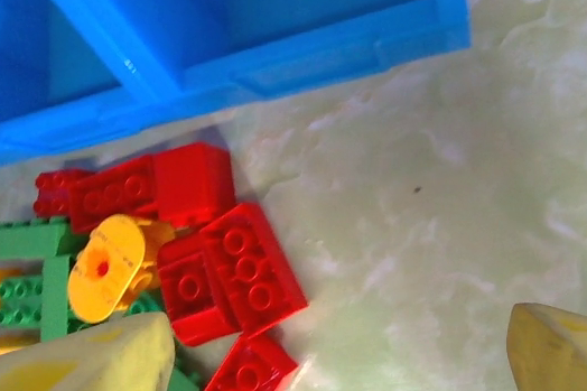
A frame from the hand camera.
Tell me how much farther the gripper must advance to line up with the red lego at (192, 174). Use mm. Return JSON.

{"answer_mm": 143}

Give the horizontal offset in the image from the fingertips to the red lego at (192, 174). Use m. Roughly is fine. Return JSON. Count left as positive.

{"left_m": 0.08}

